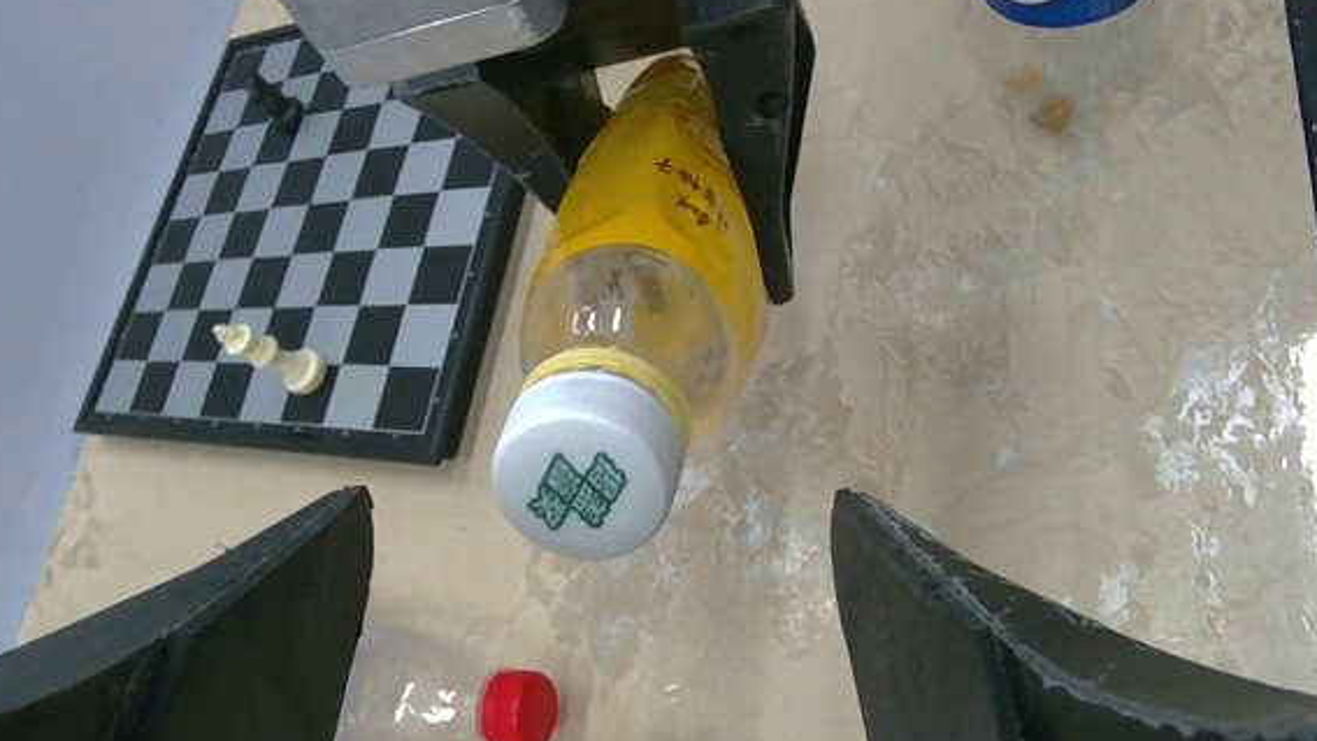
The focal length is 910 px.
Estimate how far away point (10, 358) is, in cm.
61.2
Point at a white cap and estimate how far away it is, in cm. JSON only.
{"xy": [591, 454], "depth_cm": 14.3}
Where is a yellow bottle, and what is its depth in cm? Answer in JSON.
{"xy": [646, 303], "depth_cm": 16.9}
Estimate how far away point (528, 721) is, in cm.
35.3
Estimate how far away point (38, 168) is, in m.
0.635
